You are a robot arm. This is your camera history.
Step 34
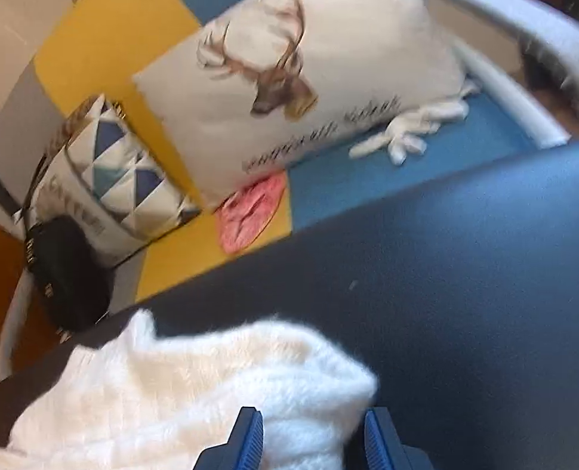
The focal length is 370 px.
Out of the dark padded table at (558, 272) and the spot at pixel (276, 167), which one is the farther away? spot at pixel (276, 167)
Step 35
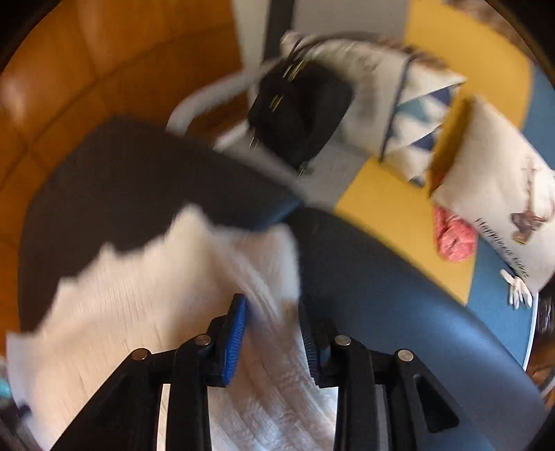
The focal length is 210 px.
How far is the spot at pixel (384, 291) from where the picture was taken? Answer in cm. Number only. 11.0
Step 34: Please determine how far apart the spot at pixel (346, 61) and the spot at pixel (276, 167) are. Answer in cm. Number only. 22.5
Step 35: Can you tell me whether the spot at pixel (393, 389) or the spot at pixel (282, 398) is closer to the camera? spot at pixel (393, 389)
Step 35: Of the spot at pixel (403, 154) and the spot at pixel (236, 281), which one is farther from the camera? spot at pixel (403, 154)
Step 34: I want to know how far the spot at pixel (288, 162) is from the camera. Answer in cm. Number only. 63.7
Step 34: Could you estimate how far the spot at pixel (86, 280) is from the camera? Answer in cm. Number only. 70.3
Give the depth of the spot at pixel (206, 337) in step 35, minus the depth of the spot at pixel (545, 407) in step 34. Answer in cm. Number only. -3.5
